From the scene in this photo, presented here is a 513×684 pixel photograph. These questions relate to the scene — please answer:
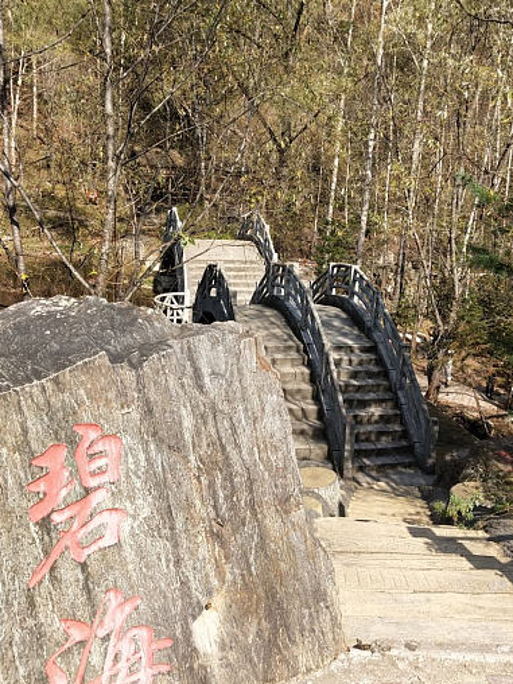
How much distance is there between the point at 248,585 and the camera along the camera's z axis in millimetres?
2902

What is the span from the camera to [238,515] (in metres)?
2.92

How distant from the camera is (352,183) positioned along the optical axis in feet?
76.2

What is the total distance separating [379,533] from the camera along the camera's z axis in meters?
5.79

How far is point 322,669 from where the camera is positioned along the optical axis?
306 cm

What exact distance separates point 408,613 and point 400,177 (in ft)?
38.0

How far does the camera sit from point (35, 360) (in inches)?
96.7

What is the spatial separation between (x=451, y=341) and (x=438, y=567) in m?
9.92

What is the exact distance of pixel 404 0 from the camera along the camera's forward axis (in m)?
16.3

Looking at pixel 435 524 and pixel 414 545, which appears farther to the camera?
pixel 435 524

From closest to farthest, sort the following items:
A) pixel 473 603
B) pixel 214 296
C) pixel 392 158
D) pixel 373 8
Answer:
pixel 473 603
pixel 214 296
pixel 392 158
pixel 373 8

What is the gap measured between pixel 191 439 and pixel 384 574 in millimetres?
2395

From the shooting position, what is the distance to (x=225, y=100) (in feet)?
56.5

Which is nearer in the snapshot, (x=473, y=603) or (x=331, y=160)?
(x=473, y=603)

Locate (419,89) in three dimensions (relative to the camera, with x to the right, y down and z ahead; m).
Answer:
(3.79, -5.88, 15.71)

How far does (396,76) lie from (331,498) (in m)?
14.3

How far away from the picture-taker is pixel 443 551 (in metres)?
5.30

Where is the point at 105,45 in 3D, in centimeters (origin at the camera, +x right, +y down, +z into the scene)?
(-129, -255, 594)

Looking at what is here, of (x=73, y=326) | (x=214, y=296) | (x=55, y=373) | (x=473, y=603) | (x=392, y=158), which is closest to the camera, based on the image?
(x=55, y=373)

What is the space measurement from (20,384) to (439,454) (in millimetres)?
9299

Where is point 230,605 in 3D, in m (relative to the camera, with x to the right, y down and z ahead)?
(-0.10, 1.05, 2.83)

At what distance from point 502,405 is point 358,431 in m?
6.63
